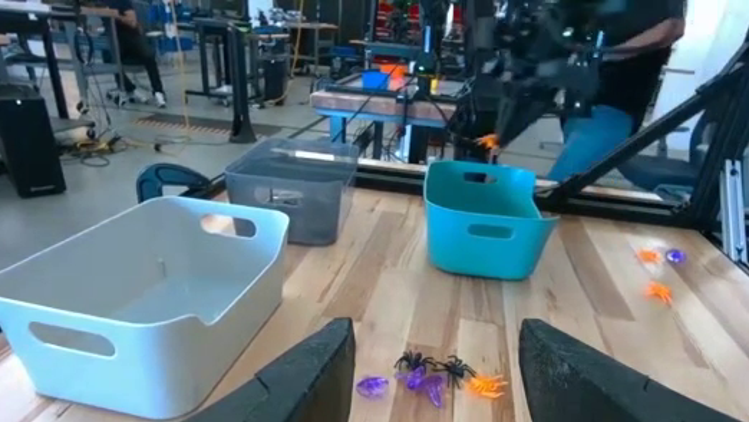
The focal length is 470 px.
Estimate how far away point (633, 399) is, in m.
0.068
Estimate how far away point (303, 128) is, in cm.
445.8
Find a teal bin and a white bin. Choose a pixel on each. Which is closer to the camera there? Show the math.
Teal bin: pixel (490, 230), depth ~ 48.7 cm
White bin: pixel (132, 309), depth ~ 40.6 cm
Compare the depths: 40.6 < 48.7
Closer: white bin
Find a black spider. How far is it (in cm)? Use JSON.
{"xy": [455, 366], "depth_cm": 37.4}
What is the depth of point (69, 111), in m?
3.616
